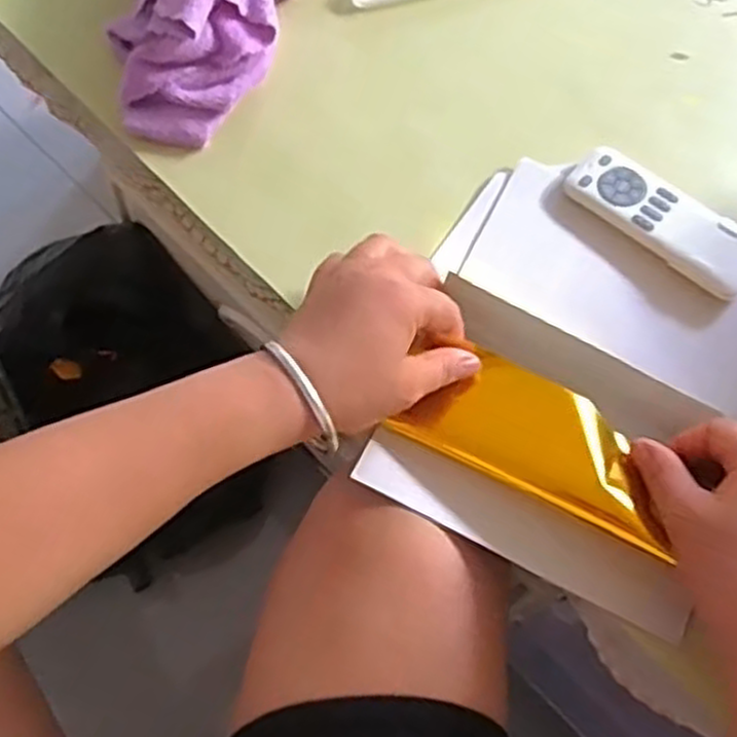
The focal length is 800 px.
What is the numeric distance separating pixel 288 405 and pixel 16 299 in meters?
0.55

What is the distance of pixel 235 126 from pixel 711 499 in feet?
1.22

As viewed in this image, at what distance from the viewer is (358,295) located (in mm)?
401

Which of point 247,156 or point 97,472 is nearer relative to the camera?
point 97,472

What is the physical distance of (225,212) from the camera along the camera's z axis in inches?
20.31

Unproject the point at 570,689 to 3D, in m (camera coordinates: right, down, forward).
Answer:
(0.186, 0.297, 0.742)

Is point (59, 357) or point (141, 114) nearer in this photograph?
point (141, 114)

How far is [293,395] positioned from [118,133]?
10.62 inches

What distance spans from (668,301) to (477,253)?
0.12 metres

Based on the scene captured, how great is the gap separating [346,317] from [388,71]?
9.79 inches

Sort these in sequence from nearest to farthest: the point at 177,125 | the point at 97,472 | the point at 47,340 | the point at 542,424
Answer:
the point at 97,472 → the point at 542,424 → the point at 177,125 → the point at 47,340

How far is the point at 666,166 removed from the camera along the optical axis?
541 mm

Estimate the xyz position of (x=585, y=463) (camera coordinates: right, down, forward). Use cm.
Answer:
(11.4, 5.0, 42.3)

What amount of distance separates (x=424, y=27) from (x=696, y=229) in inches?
9.55

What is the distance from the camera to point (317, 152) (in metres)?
0.53

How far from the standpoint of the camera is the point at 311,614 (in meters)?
0.43

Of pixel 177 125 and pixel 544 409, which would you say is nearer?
pixel 544 409

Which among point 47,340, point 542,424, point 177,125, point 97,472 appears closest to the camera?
point 97,472

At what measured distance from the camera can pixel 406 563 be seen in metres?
0.42

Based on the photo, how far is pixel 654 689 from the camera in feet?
1.47

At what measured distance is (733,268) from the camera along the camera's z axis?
0.49m

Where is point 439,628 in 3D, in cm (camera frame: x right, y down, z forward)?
(3.6, 13.4, 41.1)

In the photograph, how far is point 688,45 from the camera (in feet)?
1.90
